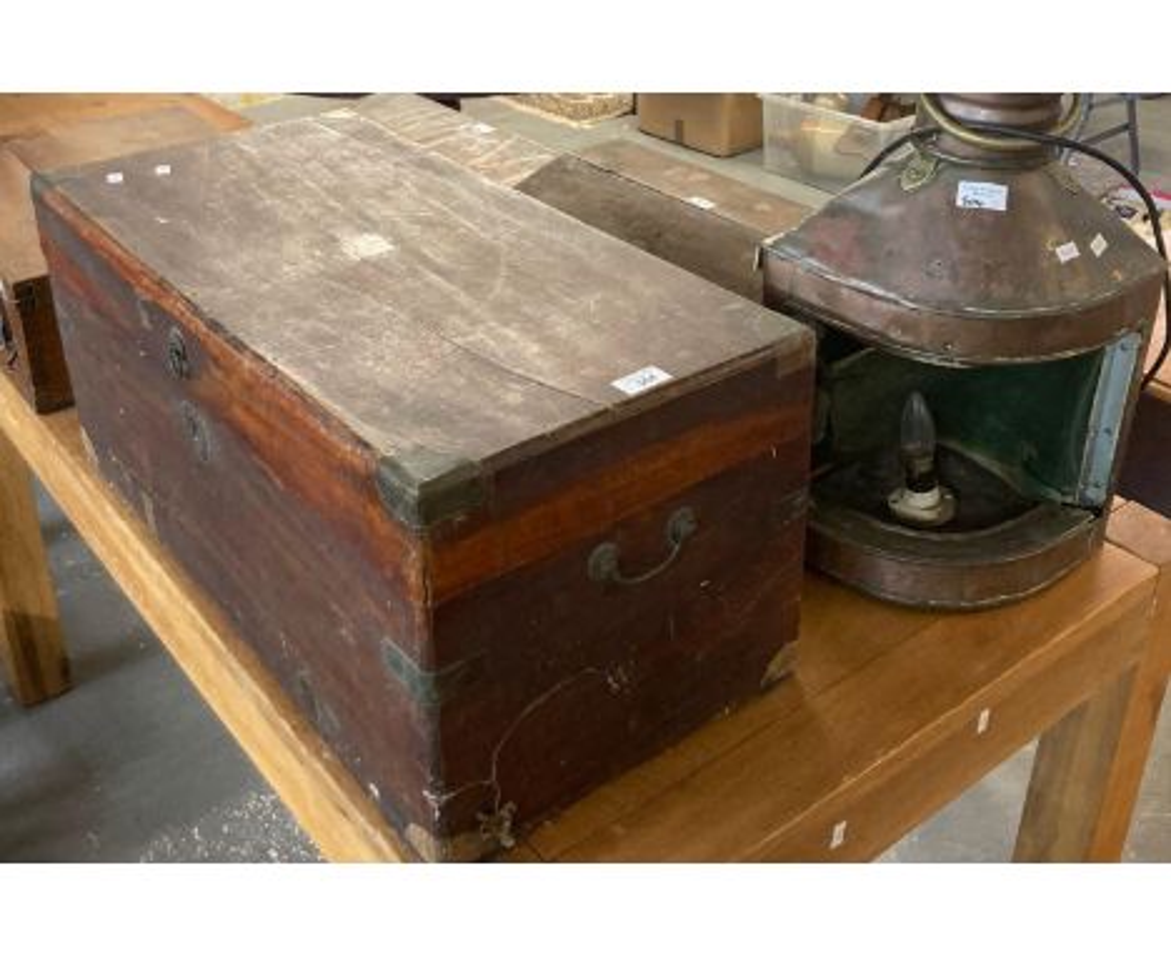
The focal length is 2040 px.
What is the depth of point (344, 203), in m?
2.091
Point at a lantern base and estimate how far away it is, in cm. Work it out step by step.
Location: (952, 551)
Endpoints: (809, 529), (1092, 549)
Apparent size = sqrt((1092 - 809)^2 + (549 - 529)^2) = 284 px
Actual size: about 30.2 cm
Distance = focal length * actual size / apparent size = 2040 * 30.2 / 284 = 216.9 cm
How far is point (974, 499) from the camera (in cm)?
228.5
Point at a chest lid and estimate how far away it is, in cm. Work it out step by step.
Location: (421, 291)
Endpoints: (38, 186), (804, 359)
Apparent size = sqrt((804 - 38)^2 + (359 - 186)^2) = 785 px
Actual size: about 73.2 cm
Distance = focal length * actual size / apparent size = 2040 * 73.2 / 785 = 190.2 cm
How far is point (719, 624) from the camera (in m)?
1.937
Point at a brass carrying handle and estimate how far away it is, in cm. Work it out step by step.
Location: (614, 556)
Endpoints: (591, 576), (696, 526)
Apparent size = sqrt((696 - 591)^2 + (576 - 526)^2) = 116 px
Actual size: about 10.2 cm
Distance = focal length * actual size / apparent size = 2040 * 10.2 / 116 = 179.4 cm
